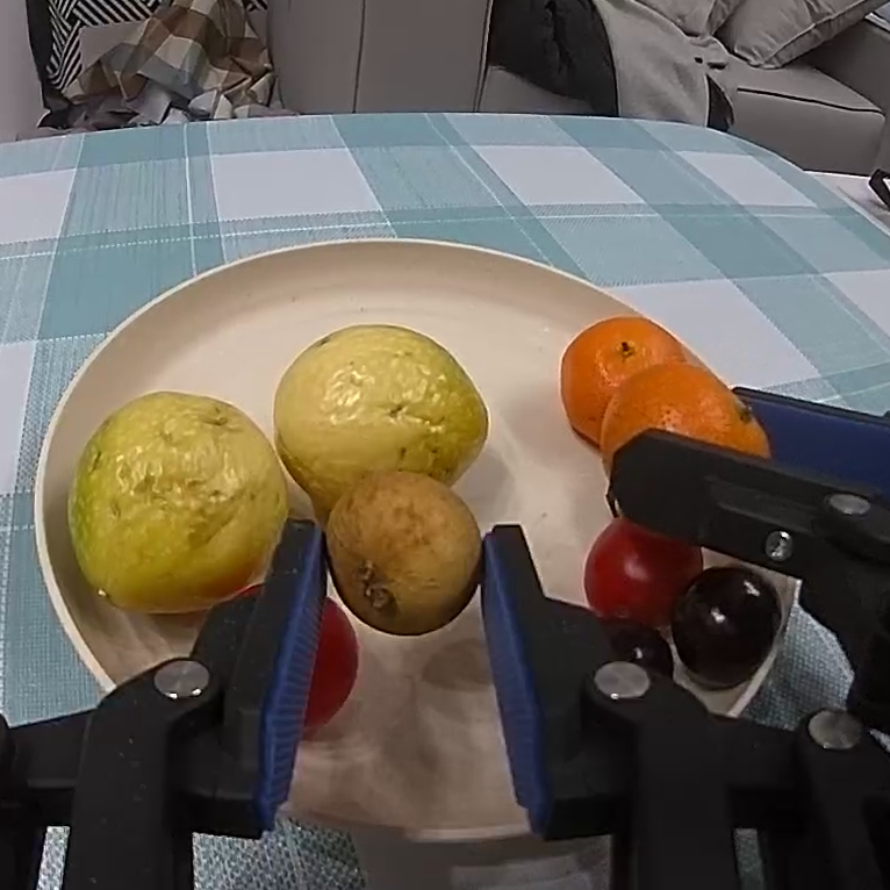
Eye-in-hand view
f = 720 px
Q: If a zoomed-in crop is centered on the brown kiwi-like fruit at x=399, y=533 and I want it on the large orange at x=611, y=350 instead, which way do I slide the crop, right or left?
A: right
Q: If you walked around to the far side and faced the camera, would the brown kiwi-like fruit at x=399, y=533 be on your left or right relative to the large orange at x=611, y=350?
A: right
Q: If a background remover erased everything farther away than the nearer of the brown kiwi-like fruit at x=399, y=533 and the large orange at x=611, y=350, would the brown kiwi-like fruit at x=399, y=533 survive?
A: yes
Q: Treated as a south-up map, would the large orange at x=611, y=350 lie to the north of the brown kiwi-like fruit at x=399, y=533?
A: no
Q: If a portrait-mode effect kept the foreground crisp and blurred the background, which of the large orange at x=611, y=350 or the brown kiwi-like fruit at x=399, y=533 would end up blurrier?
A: the large orange
